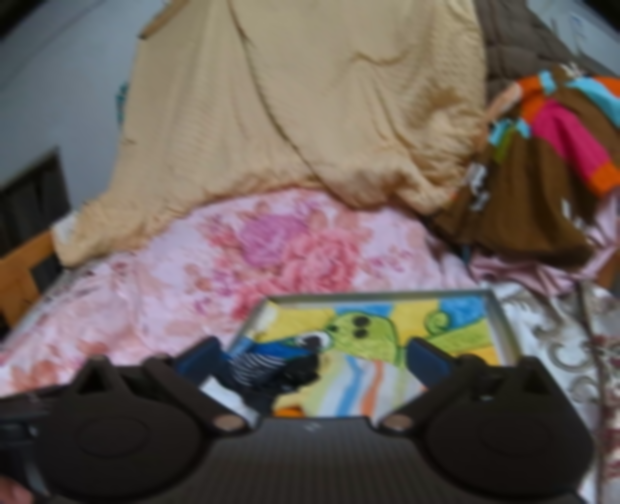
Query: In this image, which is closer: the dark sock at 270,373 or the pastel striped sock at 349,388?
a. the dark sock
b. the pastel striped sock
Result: b
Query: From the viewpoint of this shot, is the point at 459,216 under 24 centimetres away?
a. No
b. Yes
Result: a
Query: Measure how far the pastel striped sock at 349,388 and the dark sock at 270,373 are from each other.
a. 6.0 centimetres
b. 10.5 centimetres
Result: b
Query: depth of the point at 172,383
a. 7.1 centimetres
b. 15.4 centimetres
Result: a
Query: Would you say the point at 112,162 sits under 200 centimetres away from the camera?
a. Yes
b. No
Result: a
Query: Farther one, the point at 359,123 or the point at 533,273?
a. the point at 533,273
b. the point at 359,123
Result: b
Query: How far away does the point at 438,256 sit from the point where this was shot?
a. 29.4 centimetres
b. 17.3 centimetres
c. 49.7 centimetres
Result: c
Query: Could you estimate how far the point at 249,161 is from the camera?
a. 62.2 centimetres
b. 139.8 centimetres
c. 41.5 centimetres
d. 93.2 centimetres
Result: a
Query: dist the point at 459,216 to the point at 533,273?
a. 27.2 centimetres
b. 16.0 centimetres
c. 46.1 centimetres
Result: b
